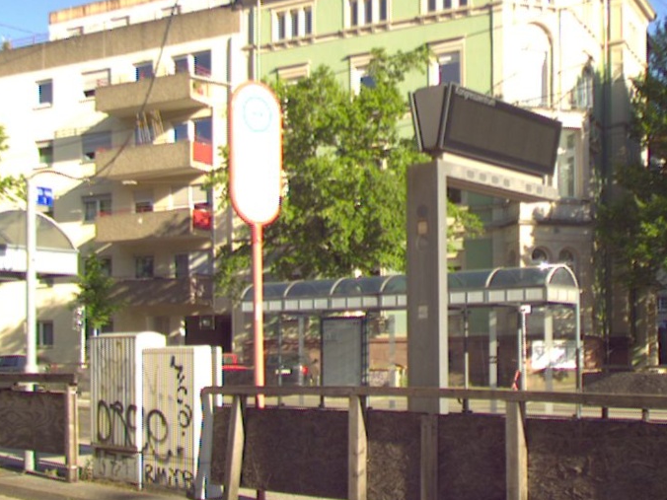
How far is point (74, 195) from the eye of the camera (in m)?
45.8

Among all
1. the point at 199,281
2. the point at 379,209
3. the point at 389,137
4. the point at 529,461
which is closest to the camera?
the point at 529,461

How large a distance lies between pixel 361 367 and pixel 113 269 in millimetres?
24156

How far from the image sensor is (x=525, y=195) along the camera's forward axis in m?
8.07

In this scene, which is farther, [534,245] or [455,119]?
[534,245]

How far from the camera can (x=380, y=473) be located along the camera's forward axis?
7199 millimetres

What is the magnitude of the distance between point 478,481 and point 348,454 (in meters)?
1.21

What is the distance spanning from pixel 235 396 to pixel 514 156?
3.03 m

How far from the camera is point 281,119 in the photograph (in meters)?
8.74

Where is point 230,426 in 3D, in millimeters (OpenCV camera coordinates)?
(-891, 1496, 8487)

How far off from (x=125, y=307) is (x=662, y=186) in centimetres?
2219

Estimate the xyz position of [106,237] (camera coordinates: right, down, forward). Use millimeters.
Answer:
(-9732, -479, 42781)

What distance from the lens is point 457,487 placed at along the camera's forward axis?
6684mm

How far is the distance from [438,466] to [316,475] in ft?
4.02

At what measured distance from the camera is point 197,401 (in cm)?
870

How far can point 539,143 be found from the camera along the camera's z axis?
8.15 meters

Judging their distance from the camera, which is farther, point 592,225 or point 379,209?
point 592,225

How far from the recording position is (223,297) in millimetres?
41254

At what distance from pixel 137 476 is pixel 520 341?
1221cm

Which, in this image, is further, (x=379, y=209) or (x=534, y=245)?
(x=534, y=245)

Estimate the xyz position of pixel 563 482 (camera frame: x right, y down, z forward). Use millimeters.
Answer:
(1472, 1442, 6144)

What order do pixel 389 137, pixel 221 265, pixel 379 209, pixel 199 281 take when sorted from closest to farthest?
pixel 379 209
pixel 221 265
pixel 389 137
pixel 199 281

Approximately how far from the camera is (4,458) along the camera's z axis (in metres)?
12.6
